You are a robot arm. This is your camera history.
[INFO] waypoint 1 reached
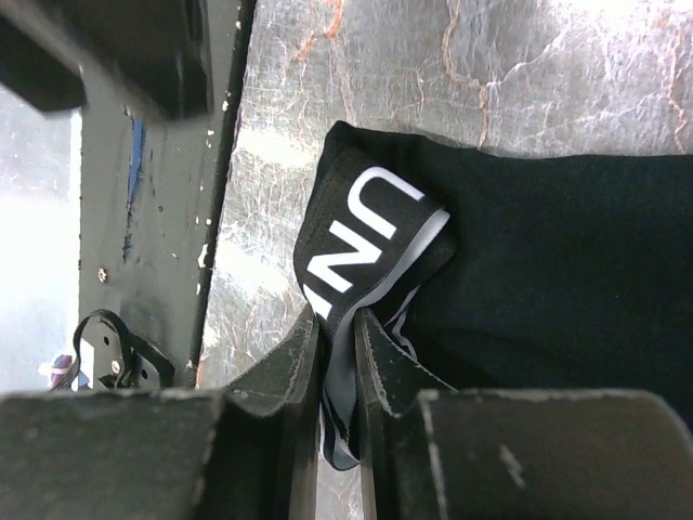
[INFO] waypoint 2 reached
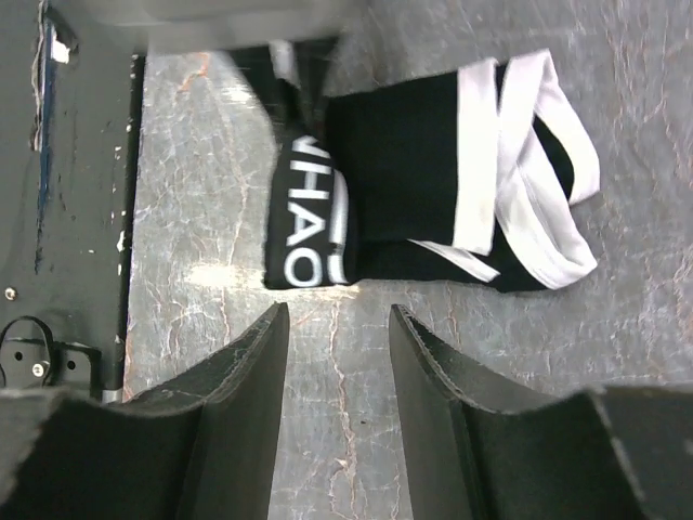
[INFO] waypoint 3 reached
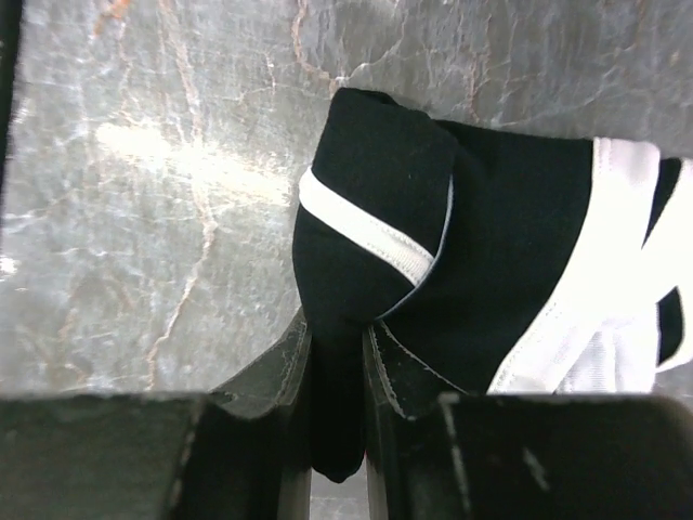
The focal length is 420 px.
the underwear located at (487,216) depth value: 126 mm
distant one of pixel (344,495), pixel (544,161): pixel (344,495)
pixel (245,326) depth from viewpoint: 162 mm
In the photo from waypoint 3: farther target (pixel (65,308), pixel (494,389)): pixel (65,308)
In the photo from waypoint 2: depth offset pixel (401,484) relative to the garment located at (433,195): 41 mm
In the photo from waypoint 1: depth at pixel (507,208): 119 mm
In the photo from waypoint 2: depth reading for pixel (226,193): 257 mm
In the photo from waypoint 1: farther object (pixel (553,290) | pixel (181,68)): pixel (553,290)
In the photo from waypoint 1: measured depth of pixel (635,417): 34 mm
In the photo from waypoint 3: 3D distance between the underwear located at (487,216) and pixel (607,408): 97 mm
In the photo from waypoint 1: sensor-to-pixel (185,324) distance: 225 mm
